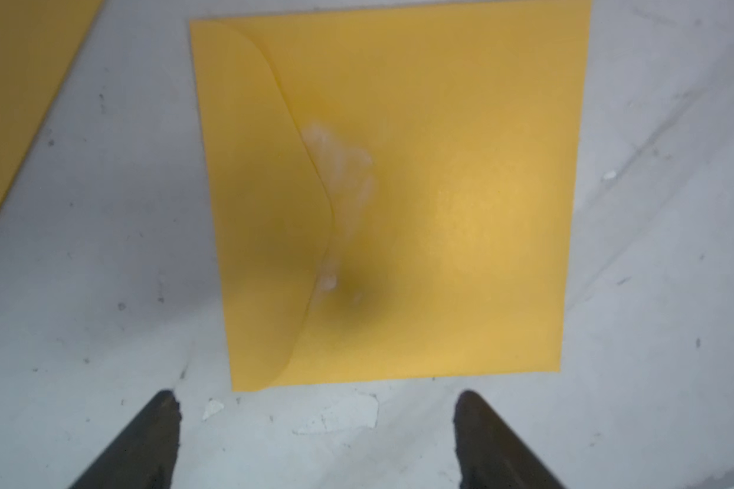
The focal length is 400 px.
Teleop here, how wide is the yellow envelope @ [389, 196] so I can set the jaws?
110 millimeters

